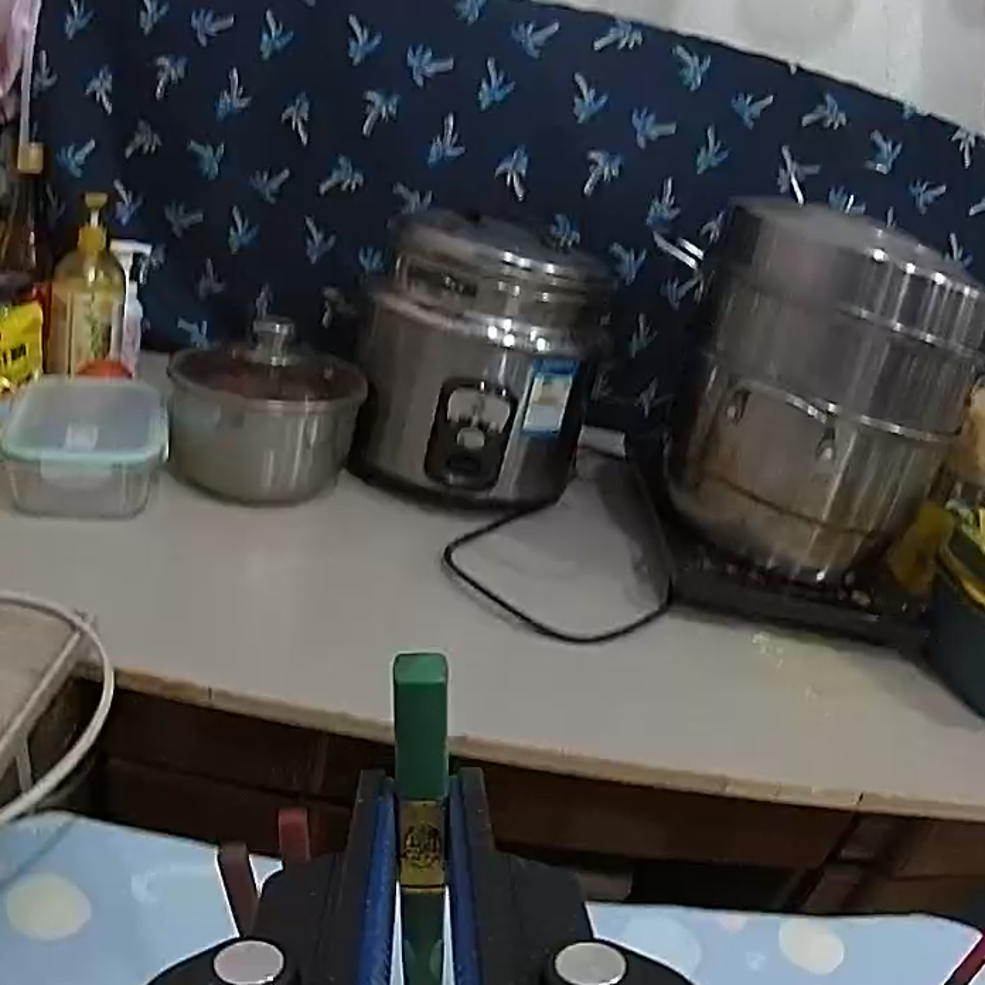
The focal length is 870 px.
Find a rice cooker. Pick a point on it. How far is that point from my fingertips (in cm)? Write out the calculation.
Where the fingertips would meet: at (419, 794), depth ≈ 13.1 cm
Rice cooker: at (484, 336), depth ≈ 75.8 cm
Ahead = object depth - fingertip depth = 75.8 - 13.1 = 62.7 cm
Right of the fingertips ≈ 5.7 cm
Down from the fingertips ≈ -24.1 cm
Straight-line distance = √(ahead² + right² + down²) = √(62.7² + 5.7² + (-24.1)²) = 67.4 cm
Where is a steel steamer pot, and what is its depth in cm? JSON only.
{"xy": [838, 361], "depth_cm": 65.2}
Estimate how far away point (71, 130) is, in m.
0.944
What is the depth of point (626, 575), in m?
0.805
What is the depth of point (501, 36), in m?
0.855
